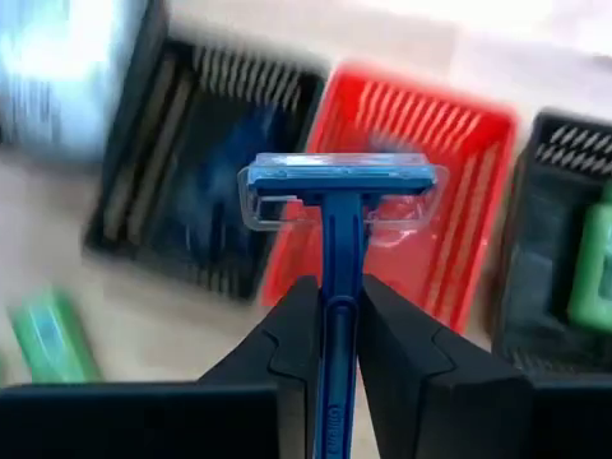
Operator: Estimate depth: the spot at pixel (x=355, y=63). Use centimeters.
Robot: I'd estimate 31 centimeters.
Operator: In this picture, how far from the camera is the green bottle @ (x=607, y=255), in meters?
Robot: Somewhere near 0.26 meters.
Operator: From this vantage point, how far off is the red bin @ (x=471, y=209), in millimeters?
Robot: 262 millimeters.
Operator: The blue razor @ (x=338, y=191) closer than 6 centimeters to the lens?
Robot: no
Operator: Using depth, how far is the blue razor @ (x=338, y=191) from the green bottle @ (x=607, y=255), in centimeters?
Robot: I'd say 25 centimeters.
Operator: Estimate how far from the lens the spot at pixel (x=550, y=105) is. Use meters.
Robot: The depth is 0.30 meters.
